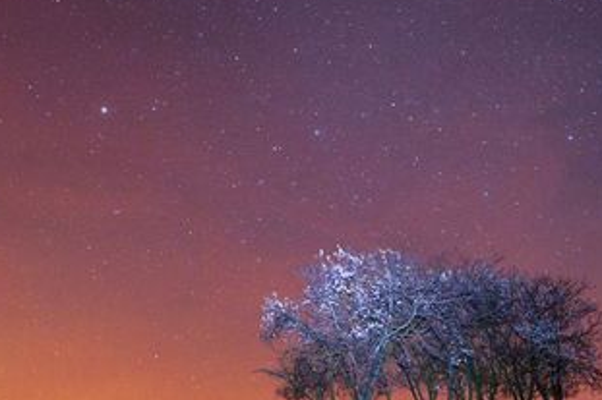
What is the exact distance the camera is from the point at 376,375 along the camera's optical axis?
61.1 m

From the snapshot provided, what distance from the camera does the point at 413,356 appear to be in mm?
71765

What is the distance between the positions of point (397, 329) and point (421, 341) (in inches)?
94.3

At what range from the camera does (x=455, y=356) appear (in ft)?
225

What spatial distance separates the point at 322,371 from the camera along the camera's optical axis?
73.8m

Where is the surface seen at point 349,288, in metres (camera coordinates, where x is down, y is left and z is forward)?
(5.89, -3.12, 64.50)

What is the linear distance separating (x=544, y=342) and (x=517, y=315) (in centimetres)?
289

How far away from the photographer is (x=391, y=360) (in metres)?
72.6

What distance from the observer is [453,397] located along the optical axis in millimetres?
76168

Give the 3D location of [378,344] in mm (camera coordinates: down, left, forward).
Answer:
(9173, -4810, 62183)

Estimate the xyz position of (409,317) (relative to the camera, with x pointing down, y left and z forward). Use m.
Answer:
(7.51, -6.80, 62.58)

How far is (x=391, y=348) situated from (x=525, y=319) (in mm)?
19919

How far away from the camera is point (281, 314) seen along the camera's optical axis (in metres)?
65.4

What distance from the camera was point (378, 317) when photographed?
63242 mm

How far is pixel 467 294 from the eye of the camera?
7012cm
